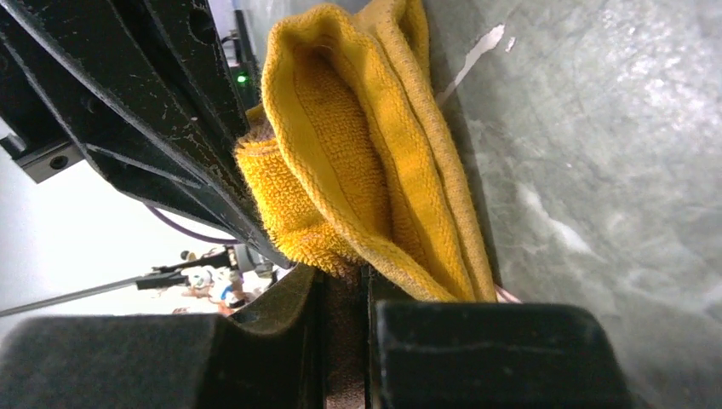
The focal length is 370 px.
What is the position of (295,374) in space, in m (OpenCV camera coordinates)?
(-0.012, 0.030, 0.064)

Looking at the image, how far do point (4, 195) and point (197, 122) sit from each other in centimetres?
279.0

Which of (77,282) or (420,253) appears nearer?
(420,253)

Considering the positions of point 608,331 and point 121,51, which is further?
point 121,51

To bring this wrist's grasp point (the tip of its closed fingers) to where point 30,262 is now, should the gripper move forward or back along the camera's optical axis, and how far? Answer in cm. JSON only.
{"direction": "forward", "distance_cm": 197.5}

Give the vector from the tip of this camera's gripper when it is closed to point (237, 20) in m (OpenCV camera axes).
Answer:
(-0.157, -0.246, 0.308)

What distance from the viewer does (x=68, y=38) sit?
3.42 inches

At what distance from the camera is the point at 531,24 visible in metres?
0.063

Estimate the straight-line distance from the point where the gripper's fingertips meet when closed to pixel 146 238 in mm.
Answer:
2579

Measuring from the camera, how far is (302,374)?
0.228 feet

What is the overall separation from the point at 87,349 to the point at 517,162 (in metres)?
0.071

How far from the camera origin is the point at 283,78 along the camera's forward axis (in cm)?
8.6

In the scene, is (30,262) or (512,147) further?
(30,262)

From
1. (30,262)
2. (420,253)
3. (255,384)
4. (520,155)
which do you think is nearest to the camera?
(255,384)

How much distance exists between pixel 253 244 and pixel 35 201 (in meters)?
2.721

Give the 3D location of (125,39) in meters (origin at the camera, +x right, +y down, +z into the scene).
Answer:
(-0.063, -0.042, 0.095)

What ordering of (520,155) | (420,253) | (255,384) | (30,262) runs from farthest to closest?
(30,262) → (420,253) → (520,155) → (255,384)

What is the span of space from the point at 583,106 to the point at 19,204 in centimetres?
286.2

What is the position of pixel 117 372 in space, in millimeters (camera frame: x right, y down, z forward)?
(-21, 14, 30)

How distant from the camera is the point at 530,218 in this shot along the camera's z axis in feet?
0.240

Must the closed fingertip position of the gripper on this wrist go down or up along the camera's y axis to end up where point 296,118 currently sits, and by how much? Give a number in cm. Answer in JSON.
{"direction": "up", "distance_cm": 3.8}

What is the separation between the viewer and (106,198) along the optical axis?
2215mm

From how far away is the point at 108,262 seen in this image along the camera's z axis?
2258 mm

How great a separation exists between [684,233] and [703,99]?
0.056 feet

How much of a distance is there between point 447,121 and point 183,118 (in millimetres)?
75

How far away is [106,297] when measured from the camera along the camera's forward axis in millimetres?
2266

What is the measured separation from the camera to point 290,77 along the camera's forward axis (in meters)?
0.087
